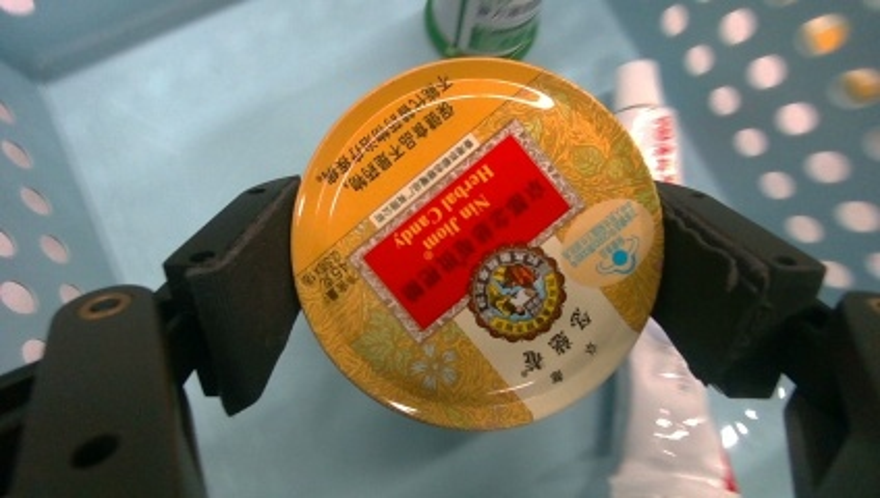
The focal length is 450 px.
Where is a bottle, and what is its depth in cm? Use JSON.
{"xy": [482, 25], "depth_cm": 13.4}
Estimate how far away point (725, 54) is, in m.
0.129
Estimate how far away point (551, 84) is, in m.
0.079
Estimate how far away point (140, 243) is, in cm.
14.4
